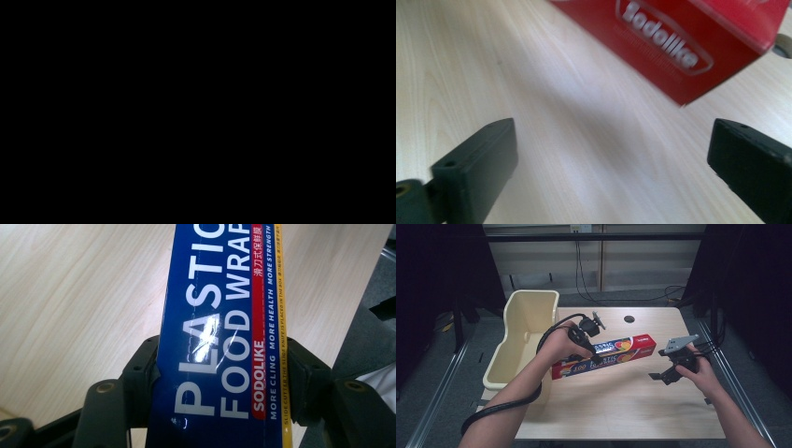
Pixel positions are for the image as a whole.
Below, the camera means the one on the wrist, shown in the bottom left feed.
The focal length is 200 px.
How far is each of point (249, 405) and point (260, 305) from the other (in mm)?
43

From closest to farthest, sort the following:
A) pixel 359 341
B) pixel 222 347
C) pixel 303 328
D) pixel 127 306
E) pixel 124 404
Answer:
1. pixel 124 404
2. pixel 222 347
3. pixel 127 306
4. pixel 303 328
5. pixel 359 341

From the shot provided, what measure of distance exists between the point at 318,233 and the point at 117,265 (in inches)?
11.76

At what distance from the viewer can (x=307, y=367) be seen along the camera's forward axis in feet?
0.240

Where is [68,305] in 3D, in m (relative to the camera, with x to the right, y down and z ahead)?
(-0.160, -0.038, 0.248)

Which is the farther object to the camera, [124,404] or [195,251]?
[195,251]

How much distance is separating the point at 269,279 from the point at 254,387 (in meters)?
0.050

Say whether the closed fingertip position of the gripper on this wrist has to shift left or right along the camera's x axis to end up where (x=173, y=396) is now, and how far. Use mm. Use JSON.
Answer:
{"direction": "left", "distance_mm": 19}

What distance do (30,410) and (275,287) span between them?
28.9cm

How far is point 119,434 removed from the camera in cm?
5.0

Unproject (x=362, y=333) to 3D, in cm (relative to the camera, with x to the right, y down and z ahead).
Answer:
(33.0, -0.7, 40.5)

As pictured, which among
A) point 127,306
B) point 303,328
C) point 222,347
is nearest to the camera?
point 222,347

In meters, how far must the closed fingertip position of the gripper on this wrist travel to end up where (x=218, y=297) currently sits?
0.034

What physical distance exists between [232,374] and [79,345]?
0.748 feet

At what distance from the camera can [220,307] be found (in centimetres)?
9.0

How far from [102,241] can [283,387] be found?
0.279 meters

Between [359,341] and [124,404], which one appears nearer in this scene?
[124,404]

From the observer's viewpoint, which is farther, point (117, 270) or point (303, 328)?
point (303, 328)

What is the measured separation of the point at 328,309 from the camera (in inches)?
11.70

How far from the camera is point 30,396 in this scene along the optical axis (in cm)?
23.4

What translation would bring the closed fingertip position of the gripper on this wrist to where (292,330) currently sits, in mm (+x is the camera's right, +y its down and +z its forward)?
(124, -16, 172)

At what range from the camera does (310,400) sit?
2.90 inches

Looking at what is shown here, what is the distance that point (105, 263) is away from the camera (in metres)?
0.259

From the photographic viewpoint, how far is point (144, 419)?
7.8 cm

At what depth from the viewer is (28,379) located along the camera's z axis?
235 mm

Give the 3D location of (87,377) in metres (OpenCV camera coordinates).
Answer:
(-0.134, 0.050, 0.244)

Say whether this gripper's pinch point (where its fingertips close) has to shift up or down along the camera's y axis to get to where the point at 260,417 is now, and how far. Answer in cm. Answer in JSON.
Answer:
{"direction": "down", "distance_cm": 2.4}
